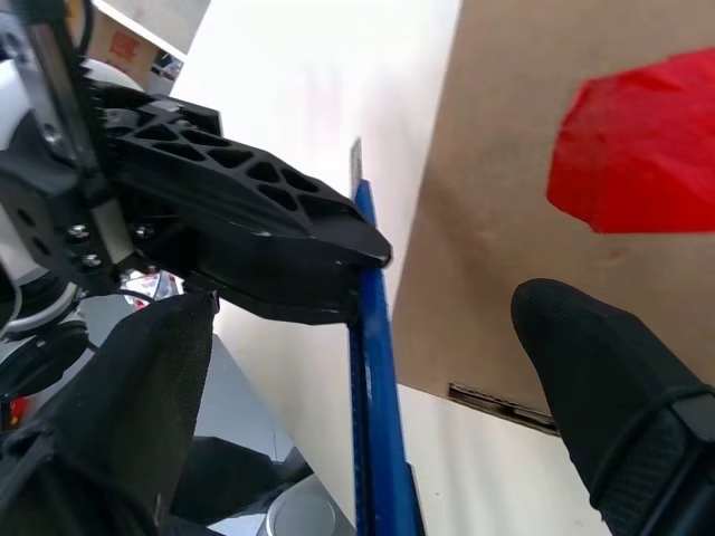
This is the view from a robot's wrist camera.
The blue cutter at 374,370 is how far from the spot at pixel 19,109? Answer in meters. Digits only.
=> 0.12
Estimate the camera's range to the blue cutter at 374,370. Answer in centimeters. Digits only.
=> 9
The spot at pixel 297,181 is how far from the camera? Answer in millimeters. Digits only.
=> 108
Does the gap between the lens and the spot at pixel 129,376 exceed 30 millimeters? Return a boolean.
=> True
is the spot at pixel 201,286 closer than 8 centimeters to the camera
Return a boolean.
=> False
